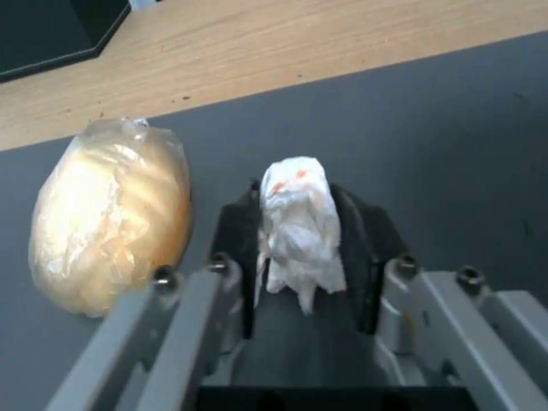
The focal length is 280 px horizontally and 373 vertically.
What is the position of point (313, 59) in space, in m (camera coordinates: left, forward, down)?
(-0.033, 0.241, -0.095)

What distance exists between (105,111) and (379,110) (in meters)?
0.257

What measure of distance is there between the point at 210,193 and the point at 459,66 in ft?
0.593

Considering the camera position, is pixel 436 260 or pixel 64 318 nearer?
pixel 436 260

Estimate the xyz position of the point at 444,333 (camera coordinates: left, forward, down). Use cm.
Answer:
(-4.1, 6.7, 2.3)

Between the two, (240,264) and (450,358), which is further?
(240,264)

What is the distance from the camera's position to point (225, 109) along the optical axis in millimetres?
226

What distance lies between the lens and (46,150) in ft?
0.840

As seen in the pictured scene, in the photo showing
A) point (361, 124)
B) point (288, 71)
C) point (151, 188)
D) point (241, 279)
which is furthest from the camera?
point (288, 71)

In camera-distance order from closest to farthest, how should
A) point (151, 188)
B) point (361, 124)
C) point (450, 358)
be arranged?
point (450, 358), point (151, 188), point (361, 124)

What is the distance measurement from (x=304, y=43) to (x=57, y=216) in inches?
8.59

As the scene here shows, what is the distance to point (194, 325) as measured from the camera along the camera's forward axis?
6.4cm

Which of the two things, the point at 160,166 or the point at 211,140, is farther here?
the point at 211,140

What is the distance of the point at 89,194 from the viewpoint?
13.1cm

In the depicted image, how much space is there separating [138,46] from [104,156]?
25.3 cm

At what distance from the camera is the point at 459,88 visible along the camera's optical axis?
0.586 ft

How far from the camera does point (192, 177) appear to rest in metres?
0.194

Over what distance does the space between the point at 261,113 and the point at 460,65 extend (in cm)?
14.1

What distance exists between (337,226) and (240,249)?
0.160 feet

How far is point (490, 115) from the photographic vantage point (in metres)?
0.162

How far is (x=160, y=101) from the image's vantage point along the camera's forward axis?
0.261 m

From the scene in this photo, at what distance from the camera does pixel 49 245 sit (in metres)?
0.130

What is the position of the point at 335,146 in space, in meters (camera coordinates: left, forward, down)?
(-0.038, 0.177, -0.028)
